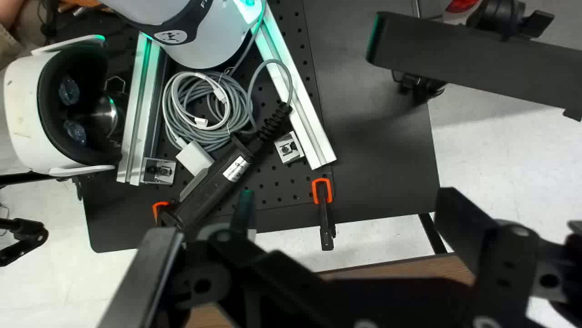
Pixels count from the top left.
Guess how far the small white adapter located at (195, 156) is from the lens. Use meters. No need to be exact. 0.54
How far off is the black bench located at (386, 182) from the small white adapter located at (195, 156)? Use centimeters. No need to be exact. 31
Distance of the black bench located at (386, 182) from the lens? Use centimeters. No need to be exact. 52
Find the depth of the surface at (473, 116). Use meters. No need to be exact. 1.14
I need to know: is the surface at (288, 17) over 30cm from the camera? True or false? True
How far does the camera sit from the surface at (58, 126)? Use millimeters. 456
